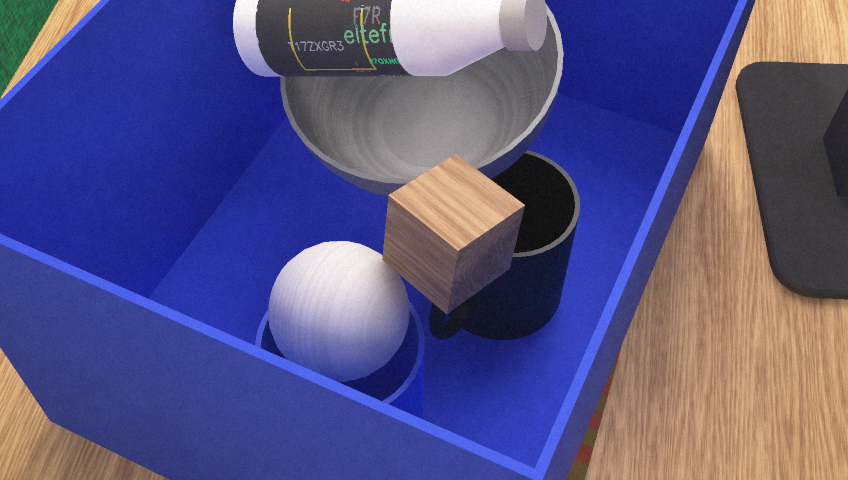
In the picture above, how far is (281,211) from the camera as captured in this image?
2.307ft

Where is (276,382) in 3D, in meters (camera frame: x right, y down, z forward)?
(-0.059, 0.057, 0.398)

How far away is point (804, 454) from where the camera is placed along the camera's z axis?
0.600 meters

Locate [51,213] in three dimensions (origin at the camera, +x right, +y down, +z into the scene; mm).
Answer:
(-199, -14, 529)

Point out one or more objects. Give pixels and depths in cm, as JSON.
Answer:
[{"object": "ball", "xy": [338, 310], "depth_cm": 47.4}]

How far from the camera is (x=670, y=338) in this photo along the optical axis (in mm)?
648

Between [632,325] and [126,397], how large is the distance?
32.6 cm

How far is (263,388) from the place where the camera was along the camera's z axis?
0.409 meters

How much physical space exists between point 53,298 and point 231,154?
0.271 m

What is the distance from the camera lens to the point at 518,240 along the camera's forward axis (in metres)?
0.685

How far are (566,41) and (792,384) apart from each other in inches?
11.37

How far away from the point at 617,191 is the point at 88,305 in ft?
1.346

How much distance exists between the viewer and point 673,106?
73.1cm

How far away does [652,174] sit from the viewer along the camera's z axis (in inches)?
28.57

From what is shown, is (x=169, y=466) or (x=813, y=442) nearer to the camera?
(x=169, y=466)

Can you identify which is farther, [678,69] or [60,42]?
[678,69]

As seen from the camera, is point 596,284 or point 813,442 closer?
point 813,442

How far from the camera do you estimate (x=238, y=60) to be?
65.6cm
